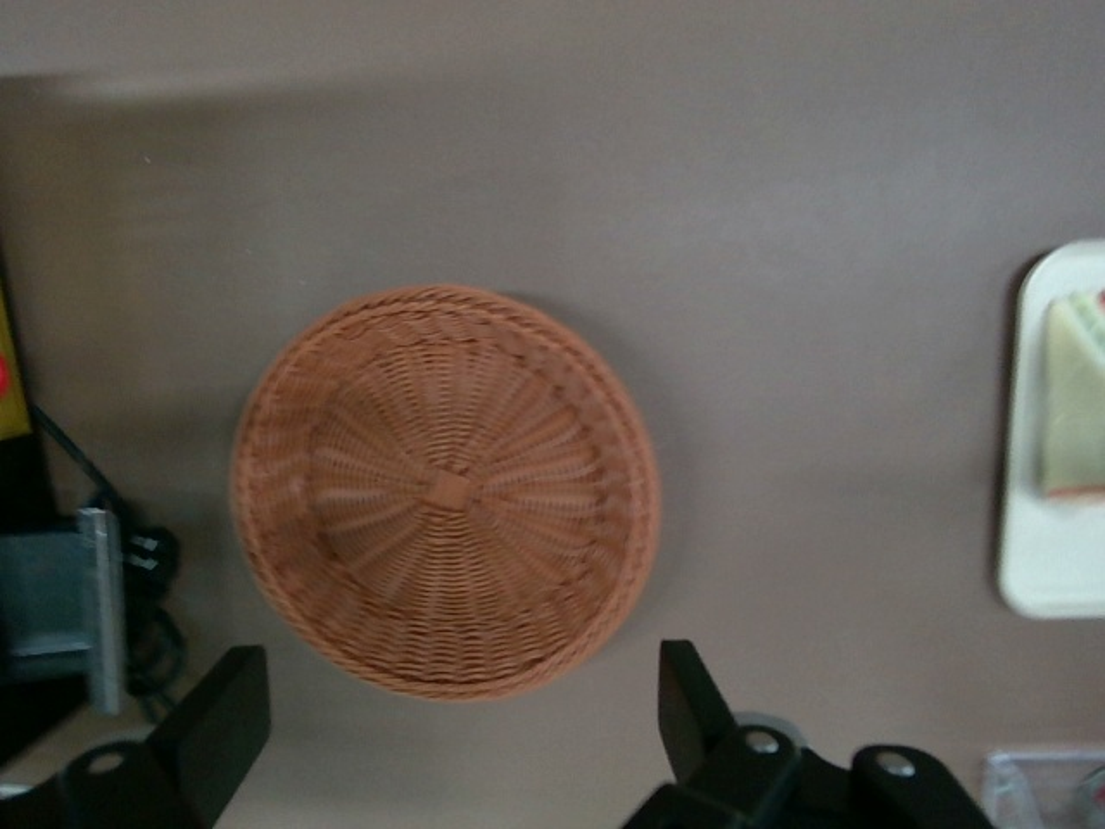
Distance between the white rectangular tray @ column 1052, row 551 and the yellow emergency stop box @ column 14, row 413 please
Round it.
Approximately 30 inches.
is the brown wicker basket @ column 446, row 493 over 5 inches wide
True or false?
True.
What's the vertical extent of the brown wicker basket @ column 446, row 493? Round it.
Approximately 2 inches.
